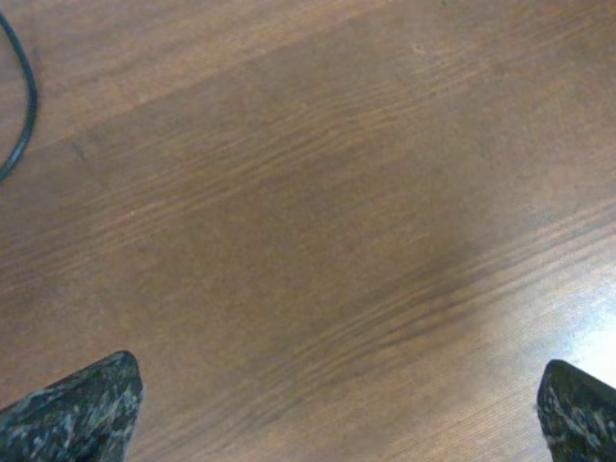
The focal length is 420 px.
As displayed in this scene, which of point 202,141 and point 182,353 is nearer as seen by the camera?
point 182,353

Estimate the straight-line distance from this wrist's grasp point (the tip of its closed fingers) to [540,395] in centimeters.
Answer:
4.7

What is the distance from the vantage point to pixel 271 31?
37.0 cm

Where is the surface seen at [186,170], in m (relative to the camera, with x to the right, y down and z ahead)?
(-0.098, -0.050, 0.350)

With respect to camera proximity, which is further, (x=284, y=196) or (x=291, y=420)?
(x=284, y=196)

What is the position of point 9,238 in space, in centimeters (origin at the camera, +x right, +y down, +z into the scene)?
(-23.2, 0.6, 34.7)

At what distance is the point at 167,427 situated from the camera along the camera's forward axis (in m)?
0.31

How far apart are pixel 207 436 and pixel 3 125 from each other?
300 millimetres

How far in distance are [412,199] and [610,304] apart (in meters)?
0.18

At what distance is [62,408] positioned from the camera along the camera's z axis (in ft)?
0.24

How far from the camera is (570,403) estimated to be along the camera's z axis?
0.08m

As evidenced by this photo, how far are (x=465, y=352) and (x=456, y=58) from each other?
0.25 meters

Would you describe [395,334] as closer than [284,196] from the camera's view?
Yes

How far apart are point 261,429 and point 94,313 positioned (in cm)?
15.3

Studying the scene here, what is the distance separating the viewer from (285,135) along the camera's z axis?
351mm

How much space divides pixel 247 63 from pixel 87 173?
0.16 meters

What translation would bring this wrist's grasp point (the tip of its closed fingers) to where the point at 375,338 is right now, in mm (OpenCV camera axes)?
(43, 48, 220)

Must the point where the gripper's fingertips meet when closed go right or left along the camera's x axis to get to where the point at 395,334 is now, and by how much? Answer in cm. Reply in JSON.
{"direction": "right", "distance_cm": 5.9}

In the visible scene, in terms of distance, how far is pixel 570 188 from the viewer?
1.079ft

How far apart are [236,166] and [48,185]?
15.1 centimetres

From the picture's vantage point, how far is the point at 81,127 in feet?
1.19

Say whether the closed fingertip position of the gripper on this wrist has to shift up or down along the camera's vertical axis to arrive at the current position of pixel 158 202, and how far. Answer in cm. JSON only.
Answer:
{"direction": "up", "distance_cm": 5.7}

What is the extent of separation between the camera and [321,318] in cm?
32.0

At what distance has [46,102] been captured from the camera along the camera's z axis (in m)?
0.37

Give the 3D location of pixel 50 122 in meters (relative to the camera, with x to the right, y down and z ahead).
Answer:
(-0.211, -0.090, 0.364)
